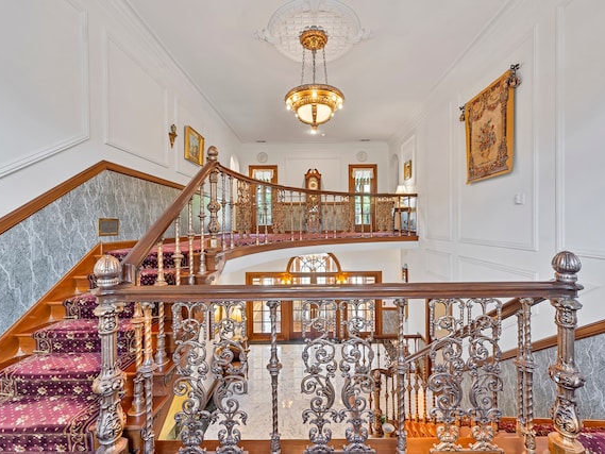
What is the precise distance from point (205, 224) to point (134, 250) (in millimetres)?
4463

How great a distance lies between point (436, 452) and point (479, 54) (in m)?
4.31

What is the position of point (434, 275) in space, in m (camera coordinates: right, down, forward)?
(2.41, 0.89, 5.15)

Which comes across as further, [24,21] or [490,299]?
[24,21]

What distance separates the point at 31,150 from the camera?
2293 millimetres

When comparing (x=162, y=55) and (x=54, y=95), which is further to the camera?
(x=162, y=55)

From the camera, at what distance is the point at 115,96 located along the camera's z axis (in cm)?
320

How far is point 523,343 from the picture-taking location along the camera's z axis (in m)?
1.38

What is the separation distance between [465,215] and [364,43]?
106 inches

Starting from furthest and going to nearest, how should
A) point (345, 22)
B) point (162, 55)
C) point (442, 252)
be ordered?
point (442, 252) > point (162, 55) > point (345, 22)

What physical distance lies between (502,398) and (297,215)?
5.87 m

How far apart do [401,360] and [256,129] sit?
6697 mm

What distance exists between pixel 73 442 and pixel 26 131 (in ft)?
7.22

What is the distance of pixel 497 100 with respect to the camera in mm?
3214

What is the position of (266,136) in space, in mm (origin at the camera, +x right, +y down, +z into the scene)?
(-956, -2417, 7712)

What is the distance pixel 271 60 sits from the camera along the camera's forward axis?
161 inches

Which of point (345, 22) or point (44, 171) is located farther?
point (345, 22)

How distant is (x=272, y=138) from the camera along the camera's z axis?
7.90 m

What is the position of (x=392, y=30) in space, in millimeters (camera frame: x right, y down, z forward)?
(1086, -2352, 3402)

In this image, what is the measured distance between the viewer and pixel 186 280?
2.33m

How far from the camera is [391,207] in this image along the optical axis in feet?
22.3

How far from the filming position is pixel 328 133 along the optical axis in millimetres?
7391

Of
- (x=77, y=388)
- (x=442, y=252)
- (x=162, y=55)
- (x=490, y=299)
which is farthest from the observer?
(x=442, y=252)
